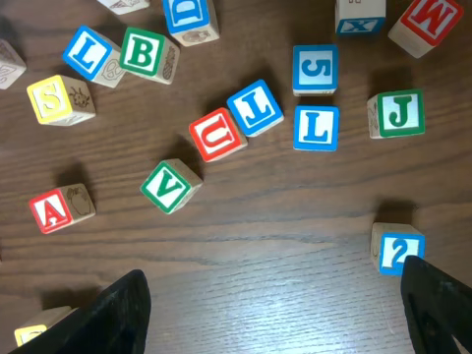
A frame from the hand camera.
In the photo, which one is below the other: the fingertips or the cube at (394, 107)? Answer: The fingertips appear below the cube at (394, 107) in the photo.
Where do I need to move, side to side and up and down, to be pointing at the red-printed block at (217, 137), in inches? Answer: Aiming the tool tip at the red-printed block at (217, 137) without moving forward requires 1.4 inches left and 0.1 inches up.
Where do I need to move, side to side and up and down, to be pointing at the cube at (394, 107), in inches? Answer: Aiming the tool tip at the cube at (394, 107) without moving forward requires 3.3 inches right and 1.0 inches up.
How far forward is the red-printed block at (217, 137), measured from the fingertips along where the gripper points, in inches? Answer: Moving straight along its axis, the tool tip reaches the level of the red-printed block at (217, 137) after 5.7 inches.
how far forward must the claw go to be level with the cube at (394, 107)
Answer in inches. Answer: The approach-axis offset between the TCP and the cube at (394, 107) is 5.5 inches.
